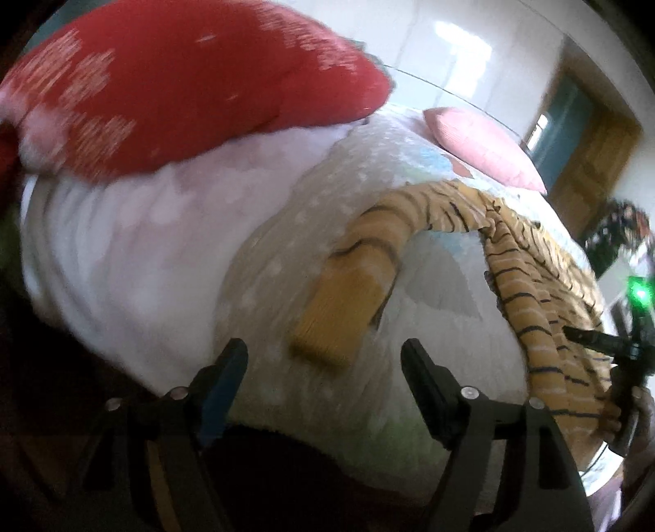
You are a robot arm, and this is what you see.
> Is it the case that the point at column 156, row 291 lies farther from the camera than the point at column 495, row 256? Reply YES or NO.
NO.
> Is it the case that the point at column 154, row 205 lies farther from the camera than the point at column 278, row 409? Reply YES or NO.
YES.
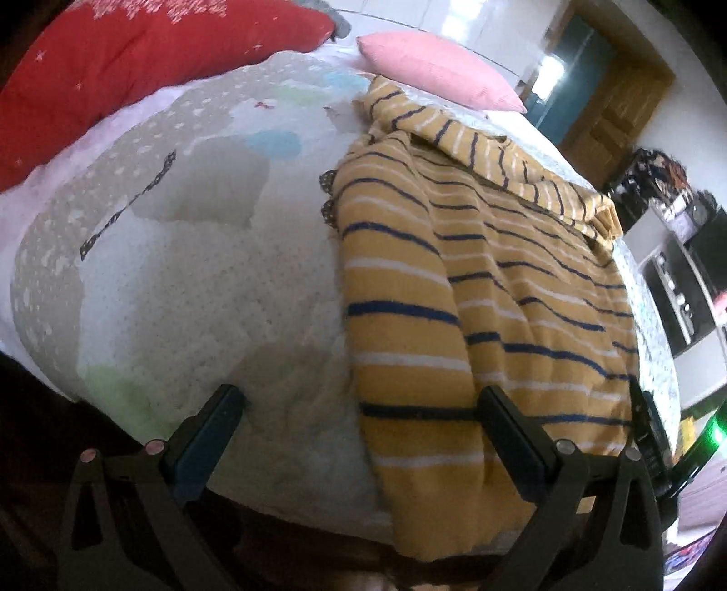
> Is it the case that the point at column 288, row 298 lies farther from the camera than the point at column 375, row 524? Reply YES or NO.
YES.
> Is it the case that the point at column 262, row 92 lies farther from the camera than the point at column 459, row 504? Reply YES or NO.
YES.
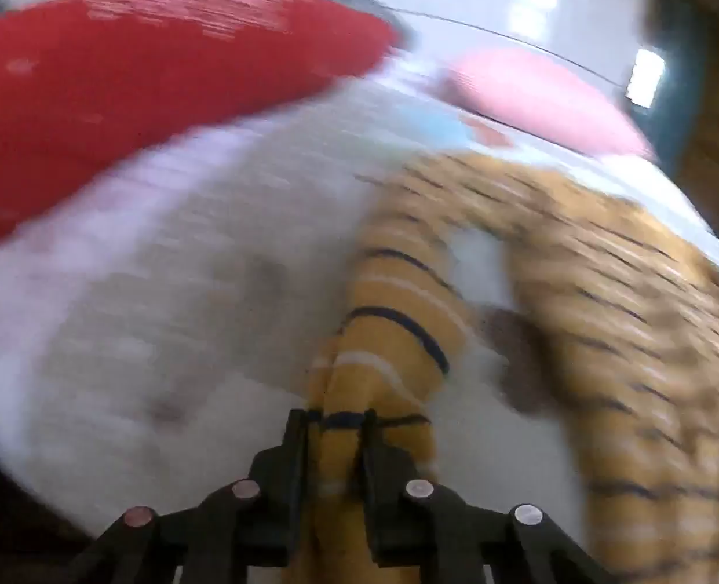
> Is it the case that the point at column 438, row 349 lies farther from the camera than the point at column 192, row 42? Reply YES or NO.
NO.
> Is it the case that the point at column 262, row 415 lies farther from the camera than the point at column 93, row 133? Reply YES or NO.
NO.
